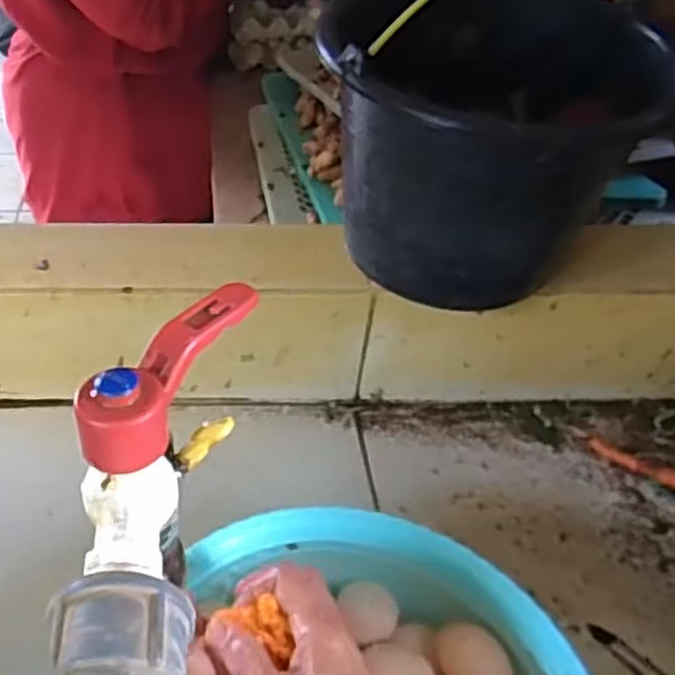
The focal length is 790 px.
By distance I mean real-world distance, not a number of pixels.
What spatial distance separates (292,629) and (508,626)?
0.587 ft

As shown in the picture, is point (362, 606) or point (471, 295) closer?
point (362, 606)

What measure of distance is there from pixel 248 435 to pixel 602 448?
31.9 centimetres

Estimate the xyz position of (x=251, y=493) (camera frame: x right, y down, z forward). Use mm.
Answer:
(-75, 134, 680)

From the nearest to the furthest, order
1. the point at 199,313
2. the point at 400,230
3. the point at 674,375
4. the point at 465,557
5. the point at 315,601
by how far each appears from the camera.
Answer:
the point at 199,313 < the point at 315,601 < the point at 465,557 < the point at 400,230 < the point at 674,375

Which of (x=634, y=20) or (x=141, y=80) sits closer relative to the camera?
(x=634, y=20)

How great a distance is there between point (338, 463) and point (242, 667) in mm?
330

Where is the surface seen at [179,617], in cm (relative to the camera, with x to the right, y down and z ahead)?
(-4.3, 7.6, 21.3)

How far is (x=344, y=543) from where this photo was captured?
560 mm

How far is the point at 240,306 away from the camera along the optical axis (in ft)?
0.853

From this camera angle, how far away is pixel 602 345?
0.766m

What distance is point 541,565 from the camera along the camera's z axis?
665 millimetres

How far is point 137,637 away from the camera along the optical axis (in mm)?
197

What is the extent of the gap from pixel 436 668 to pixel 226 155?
721 millimetres

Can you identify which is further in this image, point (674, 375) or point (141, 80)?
point (141, 80)

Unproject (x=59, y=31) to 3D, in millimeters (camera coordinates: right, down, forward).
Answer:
(-403, -447, 1080)

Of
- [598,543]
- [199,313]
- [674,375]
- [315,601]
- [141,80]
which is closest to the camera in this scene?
[199,313]

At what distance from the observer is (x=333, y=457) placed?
2.376ft

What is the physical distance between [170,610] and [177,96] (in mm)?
1120

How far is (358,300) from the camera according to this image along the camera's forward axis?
0.700 metres

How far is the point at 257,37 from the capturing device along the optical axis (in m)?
1.247

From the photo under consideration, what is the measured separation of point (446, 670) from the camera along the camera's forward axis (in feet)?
1.724

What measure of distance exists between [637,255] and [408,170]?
265 mm
